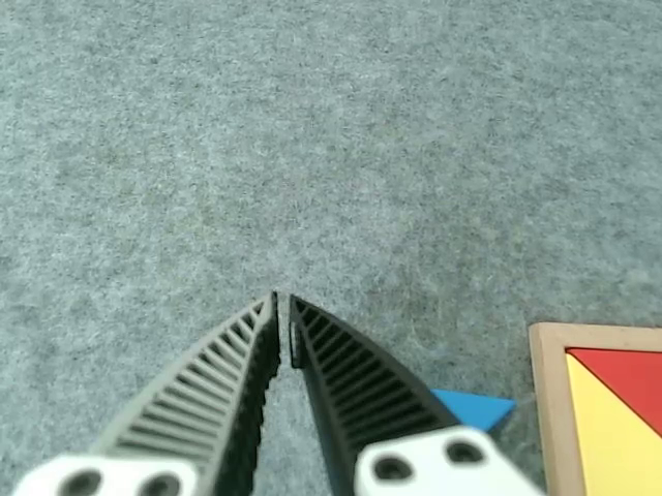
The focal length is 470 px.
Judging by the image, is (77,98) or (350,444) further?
(77,98)

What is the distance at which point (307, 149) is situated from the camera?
0.239 metres

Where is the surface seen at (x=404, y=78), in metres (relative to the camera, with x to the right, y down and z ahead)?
(0.042, -0.096, 0.261)

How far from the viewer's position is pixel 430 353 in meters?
0.196

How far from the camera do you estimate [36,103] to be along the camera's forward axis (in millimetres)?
247

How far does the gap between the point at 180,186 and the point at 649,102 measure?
0.840ft

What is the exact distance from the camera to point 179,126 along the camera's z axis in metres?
0.243

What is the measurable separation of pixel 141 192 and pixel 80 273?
0.046 m

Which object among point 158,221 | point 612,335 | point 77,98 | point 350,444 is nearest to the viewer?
point 350,444

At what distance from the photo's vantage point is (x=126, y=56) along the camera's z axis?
0.862 ft

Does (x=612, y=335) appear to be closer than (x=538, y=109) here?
Yes

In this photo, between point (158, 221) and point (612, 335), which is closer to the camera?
point (612, 335)

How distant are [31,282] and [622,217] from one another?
274mm

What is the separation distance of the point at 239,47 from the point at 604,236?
0.217 meters

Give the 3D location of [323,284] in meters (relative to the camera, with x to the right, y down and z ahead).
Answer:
(-0.003, 0.015, 0.208)

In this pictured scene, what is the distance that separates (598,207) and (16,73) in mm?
313

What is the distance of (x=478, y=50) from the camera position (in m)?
0.271

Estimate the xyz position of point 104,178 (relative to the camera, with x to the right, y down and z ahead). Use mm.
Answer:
(-109, -35, 228)

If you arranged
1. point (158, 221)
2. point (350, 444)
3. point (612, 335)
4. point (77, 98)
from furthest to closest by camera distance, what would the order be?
1. point (77, 98)
2. point (158, 221)
3. point (612, 335)
4. point (350, 444)

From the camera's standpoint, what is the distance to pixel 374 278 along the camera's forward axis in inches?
8.27

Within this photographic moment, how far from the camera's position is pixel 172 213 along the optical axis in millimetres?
221

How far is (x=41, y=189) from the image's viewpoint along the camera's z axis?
22.5 centimetres

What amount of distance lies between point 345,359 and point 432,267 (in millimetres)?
120
